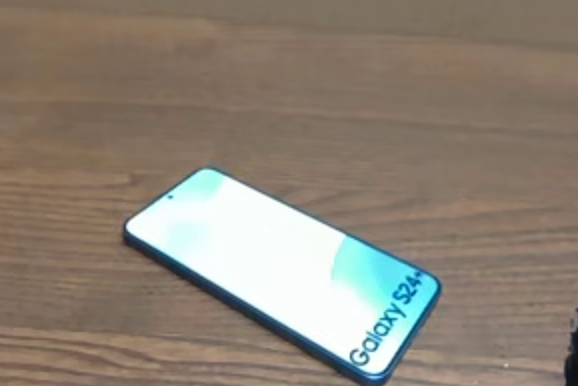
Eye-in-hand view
The length of the phone at pixel (331, 291) is about 6.1 inches.
The depth of the phone at pixel (331, 291) is 12.5 inches.
